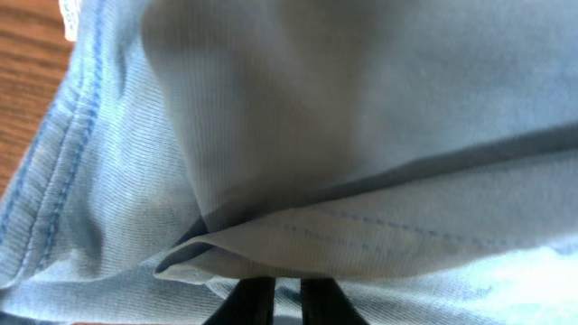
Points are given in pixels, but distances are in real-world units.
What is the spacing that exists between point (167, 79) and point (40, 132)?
2.01 inches

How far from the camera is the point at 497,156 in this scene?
0.083 meters

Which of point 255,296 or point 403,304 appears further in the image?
point 403,304

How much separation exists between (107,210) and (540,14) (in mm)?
141

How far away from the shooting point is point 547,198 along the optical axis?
0.256 feet

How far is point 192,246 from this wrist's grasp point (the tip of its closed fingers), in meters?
0.033

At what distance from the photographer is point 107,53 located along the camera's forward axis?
0.086m

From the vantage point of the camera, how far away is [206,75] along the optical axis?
84 mm

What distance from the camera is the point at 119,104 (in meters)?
0.091

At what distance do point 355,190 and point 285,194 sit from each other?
0.071 ft

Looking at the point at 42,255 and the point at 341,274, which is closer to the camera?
the point at 341,274

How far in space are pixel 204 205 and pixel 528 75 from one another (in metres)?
0.101

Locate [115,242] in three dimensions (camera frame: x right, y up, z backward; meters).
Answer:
(-0.063, -0.029, -0.105)

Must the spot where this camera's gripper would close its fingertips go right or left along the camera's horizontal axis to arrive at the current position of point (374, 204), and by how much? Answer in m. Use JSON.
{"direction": "right", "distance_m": 0.025}

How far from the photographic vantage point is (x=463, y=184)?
83mm

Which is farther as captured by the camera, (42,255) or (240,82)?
(42,255)

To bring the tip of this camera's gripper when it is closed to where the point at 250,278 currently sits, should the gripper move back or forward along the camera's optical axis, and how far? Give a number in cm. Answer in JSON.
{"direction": "back", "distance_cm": 2.1}

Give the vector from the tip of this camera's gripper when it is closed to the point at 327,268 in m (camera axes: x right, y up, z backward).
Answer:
(0.011, 0.004, 0.013)

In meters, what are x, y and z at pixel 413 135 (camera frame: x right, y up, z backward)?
(0.036, 0.008, -0.086)

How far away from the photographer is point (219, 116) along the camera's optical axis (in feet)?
0.288

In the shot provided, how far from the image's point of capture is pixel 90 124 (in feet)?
0.312

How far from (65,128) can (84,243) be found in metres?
0.043

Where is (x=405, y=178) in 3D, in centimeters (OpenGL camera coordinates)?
(3.5, -0.5, -8.9)

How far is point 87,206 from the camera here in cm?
10.4
